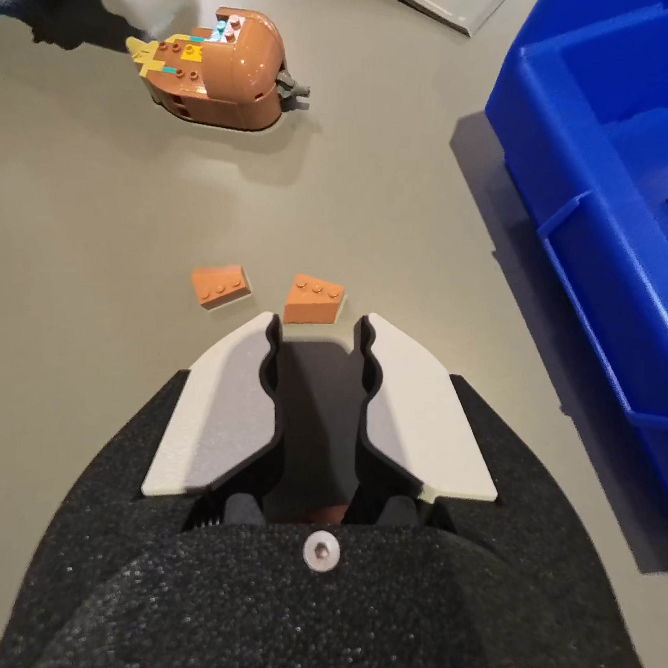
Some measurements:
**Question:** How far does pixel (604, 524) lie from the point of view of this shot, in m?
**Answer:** About 0.129 metres.

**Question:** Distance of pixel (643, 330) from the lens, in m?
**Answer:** About 0.099 metres.

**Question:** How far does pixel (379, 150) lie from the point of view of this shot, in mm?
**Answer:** About 169 millimetres.

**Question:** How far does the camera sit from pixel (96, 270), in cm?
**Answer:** About 16.1 centimetres.

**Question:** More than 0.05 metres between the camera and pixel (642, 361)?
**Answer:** Yes.

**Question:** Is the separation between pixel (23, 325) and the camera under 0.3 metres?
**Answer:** Yes.

